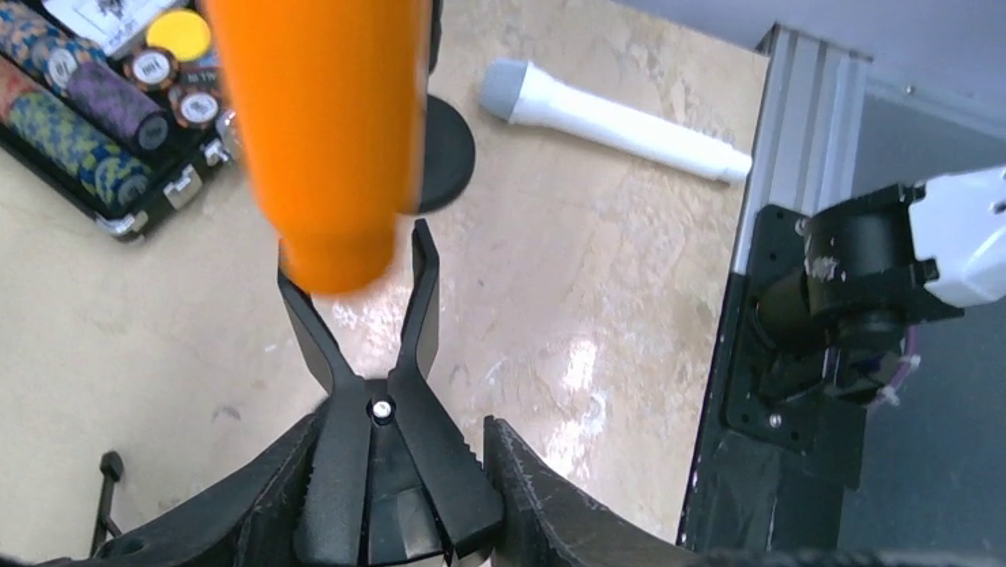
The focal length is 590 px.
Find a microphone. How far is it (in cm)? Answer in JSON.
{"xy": [527, 98], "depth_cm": 46.5}
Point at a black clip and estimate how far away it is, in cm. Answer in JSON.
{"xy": [402, 510], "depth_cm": 11.0}
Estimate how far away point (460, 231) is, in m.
0.470
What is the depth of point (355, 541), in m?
0.104
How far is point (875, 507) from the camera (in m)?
0.433
